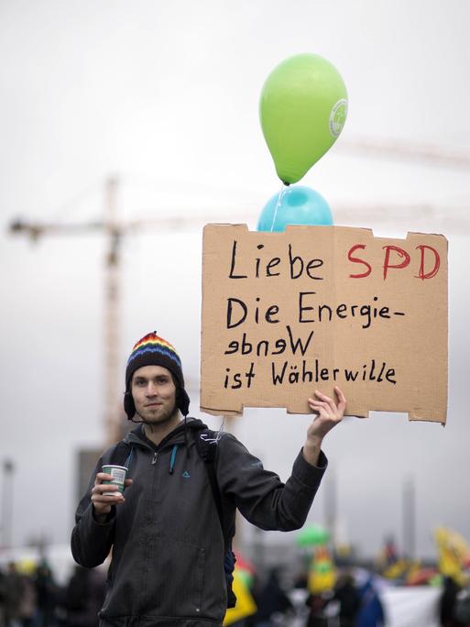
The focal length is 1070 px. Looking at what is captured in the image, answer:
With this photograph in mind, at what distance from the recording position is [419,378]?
405 centimetres

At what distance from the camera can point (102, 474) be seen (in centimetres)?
377

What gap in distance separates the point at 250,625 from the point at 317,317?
1172 centimetres

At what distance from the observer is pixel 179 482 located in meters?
3.91

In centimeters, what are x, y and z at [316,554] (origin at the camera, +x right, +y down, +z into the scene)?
(162, 477, 2125)

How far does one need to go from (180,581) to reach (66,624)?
12571 mm

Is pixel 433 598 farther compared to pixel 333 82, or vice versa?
pixel 433 598

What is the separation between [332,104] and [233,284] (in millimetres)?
1293

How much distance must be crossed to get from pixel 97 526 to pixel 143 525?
168 mm

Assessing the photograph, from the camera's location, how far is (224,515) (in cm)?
396

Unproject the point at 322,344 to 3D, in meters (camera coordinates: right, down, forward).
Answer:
(0.33, 0.12, 4.04)

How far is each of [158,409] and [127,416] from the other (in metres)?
0.25

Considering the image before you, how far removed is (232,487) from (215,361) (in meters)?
0.47

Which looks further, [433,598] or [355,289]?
[433,598]

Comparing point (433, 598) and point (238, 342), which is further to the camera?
point (433, 598)

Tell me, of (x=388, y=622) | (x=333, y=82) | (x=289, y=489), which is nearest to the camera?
(x=289, y=489)

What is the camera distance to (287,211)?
191 inches

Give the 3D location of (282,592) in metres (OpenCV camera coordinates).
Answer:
(0.68, 3.99, 15.31)

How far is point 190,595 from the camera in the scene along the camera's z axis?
3.77 m

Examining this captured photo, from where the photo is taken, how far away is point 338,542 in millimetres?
52750

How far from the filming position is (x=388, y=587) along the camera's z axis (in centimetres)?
1930

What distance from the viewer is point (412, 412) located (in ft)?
13.2

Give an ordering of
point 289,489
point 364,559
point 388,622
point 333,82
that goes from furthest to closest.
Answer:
point 364,559 > point 388,622 > point 333,82 > point 289,489
